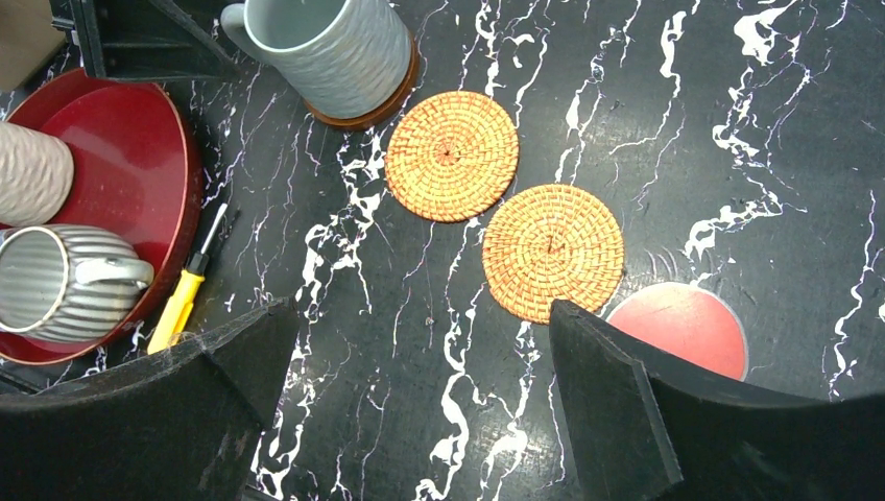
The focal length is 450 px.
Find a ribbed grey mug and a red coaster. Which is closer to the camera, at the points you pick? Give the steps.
Ribbed grey mug: pixel (75, 276), depth ≈ 34.5 cm
Red coaster: pixel (674, 315), depth ≈ 29.0 cm
Comparison: 29.0 < 34.5
Closer to the camera: red coaster
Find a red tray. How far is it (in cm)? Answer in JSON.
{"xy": [137, 192], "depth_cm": 44.6}
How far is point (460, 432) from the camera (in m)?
0.317
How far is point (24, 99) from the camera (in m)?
0.526
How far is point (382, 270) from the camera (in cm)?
35.7
